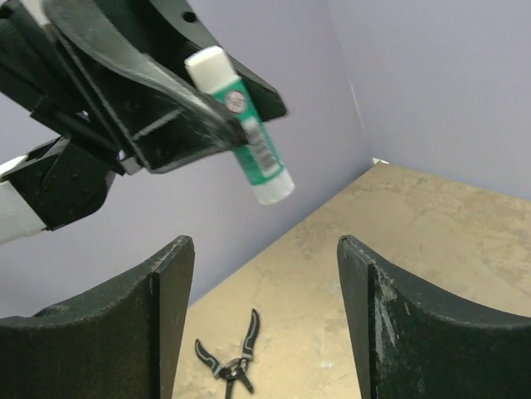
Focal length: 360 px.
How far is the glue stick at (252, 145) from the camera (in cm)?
16.0
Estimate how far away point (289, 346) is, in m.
0.597
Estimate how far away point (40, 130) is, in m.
0.593
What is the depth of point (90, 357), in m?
0.063
